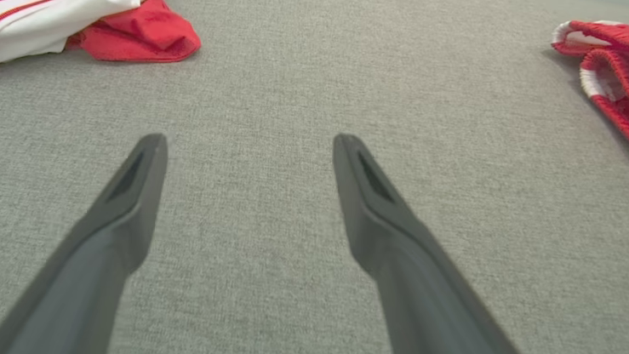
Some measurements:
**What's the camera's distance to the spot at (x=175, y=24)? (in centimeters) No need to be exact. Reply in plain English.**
Along the camera's viewing axis, the spot at (x=175, y=24) is 26cm out.

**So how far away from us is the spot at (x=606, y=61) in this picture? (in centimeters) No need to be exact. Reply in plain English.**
From the viewpoint of this photo, the spot at (x=606, y=61) is 31cm away.

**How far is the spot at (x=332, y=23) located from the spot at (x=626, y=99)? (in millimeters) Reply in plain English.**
Measured point to point, the spot at (x=332, y=23) and the spot at (x=626, y=99) are 202mm apart.

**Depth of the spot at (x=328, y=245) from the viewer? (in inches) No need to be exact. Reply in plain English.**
Looking through the camera, the spot at (x=328, y=245) is about 8in away.

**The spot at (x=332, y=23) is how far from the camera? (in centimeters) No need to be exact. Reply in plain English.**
The spot at (x=332, y=23) is at a depth of 33cm.

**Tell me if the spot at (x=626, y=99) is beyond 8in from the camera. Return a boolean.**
True

